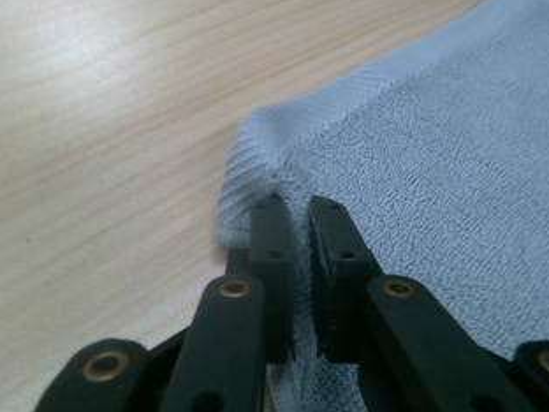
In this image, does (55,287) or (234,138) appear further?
(234,138)

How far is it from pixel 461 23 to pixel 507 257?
14.7cm

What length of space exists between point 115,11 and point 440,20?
168 millimetres

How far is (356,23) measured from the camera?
19.3cm

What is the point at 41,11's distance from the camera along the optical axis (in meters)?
0.155

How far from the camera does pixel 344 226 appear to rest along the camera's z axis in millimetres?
90

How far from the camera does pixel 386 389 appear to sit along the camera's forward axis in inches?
2.58

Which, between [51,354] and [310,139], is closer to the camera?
[51,354]

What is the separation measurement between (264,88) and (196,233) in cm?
7.1

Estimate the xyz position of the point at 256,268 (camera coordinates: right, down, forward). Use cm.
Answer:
(-0.4, 1.3, 7.8)

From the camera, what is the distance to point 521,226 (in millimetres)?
132

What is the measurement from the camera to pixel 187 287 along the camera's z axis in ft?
0.353

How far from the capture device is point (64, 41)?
148mm

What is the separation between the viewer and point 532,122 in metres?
0.177

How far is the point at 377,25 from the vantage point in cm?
19.6

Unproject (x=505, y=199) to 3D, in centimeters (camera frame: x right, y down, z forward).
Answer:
(8.3, -0.2, 14.0)

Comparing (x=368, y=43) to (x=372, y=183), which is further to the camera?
(x=368, y=43)

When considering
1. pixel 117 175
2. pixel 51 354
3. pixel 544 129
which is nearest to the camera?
pixel 51 354

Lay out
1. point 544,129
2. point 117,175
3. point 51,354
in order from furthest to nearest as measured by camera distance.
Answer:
point 544,129 → point 117,175 → point 51,354

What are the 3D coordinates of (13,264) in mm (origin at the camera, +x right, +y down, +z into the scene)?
(-72, 16, 101)

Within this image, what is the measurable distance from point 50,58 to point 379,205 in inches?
5.25

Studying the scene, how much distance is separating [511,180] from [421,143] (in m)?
0.036

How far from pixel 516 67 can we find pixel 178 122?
171mm
